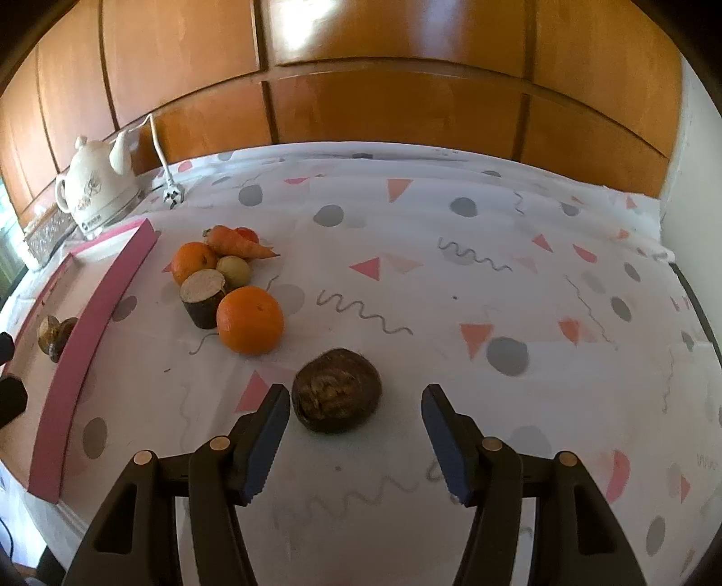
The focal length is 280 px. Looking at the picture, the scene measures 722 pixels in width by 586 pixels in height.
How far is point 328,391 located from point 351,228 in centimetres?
16.6

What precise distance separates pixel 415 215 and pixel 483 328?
5.45 inches

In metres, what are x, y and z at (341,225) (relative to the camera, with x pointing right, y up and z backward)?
(-0.012, 0.083, -0.247)

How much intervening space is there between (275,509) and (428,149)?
0.429m

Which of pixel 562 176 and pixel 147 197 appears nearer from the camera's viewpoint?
pixel 562 176

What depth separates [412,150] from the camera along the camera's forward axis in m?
0.343

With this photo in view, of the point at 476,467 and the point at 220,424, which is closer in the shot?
the point at 476,467

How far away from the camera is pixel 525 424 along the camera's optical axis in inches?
4.77

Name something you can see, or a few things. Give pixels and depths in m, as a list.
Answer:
- patterned tablecloth [451,316]: 0.174 m

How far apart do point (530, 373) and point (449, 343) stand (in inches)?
2.21

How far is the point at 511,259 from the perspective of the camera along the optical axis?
0.211 meters

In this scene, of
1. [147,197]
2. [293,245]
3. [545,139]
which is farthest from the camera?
[147,197]

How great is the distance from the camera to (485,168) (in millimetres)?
327

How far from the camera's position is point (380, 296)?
0.618 feet

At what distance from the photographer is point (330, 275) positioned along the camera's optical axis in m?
0.204

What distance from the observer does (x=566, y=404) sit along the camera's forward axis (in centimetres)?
12.5

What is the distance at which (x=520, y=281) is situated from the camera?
7.63 inches

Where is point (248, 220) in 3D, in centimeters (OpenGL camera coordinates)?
(-10.9, 9.7, -26.0)
